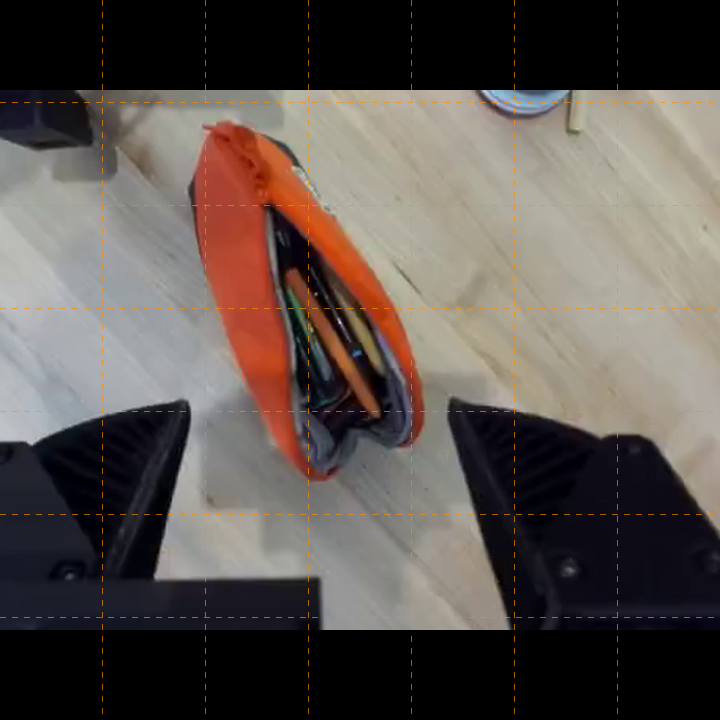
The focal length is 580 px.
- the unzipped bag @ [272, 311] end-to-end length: 0.213 meters
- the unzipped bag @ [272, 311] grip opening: 0.095 meters
